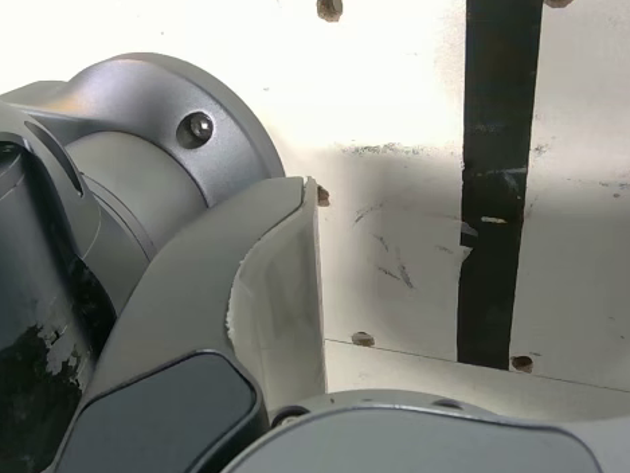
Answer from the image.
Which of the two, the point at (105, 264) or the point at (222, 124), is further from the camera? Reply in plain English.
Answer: Of the point at (105, 264) and the point at (222, 124), the one farther from the camera is the point at (222, 124).
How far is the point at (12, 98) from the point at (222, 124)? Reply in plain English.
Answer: Straight-line distance, the point at (12, 98) to the point at (222, 124): 8.8 cm.
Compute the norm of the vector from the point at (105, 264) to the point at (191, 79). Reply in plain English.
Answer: A string stretched from the point at (105, 264) to the point at (191, 79) would measure 7.6 cm.
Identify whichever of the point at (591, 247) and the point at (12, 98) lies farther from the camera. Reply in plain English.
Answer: Ranking the point at (591, 247) and the point at (12, 98) by depth, the farther comes out as the point at (12, 98).
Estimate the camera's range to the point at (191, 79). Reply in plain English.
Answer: The distance between the lens and the point at (191, 79) is 18.5 cm.
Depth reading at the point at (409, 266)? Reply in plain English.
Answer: The point at (409, 266) sits 20.4 cm from the camera.
